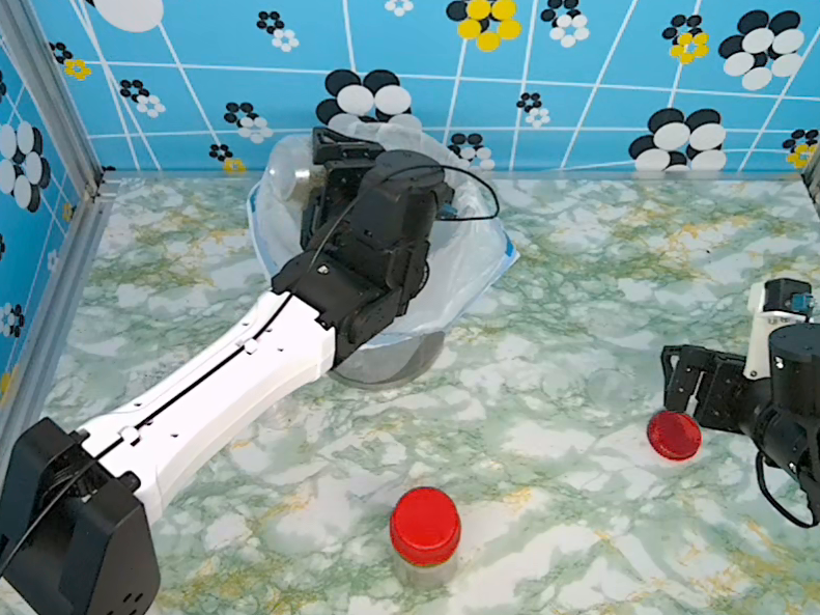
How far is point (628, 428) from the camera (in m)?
0.96
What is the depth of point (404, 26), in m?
1.07
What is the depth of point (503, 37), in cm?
108.1
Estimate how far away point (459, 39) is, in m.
1.09
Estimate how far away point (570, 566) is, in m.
0.85
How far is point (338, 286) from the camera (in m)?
0.58
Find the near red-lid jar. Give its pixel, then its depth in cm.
(425, 525), 75.3 cm
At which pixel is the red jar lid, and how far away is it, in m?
(677, 437), 0.929 m
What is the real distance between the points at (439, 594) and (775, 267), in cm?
67.5
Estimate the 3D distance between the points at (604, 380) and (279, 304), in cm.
57.7
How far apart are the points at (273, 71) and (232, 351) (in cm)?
66.5
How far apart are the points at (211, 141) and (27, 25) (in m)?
0.31
